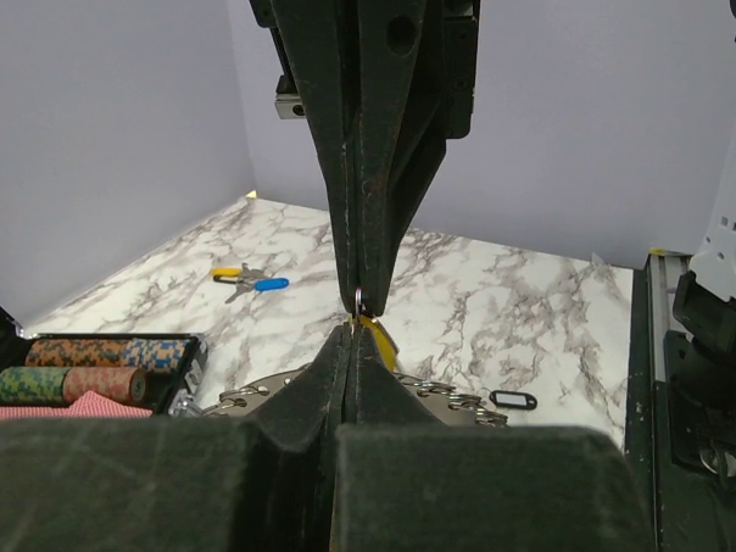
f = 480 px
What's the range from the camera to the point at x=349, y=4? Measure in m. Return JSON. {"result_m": 0.129}
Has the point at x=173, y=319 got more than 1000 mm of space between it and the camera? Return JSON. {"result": false}
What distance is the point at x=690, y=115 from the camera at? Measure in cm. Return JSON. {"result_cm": 61.8}
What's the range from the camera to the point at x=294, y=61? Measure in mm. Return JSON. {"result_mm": 133}
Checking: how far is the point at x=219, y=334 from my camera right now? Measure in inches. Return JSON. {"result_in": 23.5}
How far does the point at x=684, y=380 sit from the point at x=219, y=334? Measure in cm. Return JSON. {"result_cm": 52.1}
